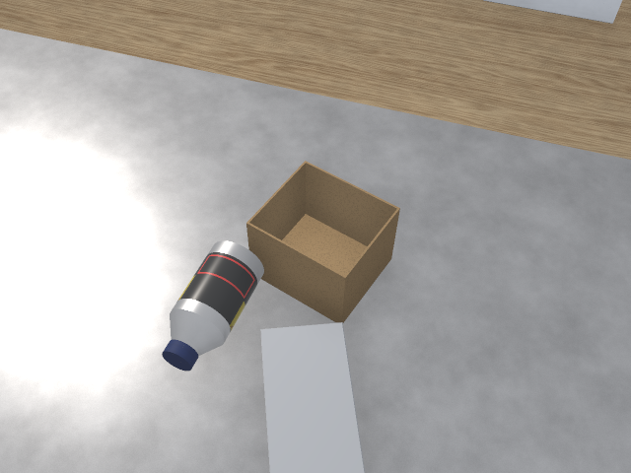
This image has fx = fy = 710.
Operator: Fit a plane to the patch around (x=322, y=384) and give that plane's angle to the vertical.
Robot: 90 deg
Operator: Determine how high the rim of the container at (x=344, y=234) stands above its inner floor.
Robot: 81 mm
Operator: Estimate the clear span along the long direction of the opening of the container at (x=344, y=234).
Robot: 106 mm
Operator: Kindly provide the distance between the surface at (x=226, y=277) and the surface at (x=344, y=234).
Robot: 157 mm
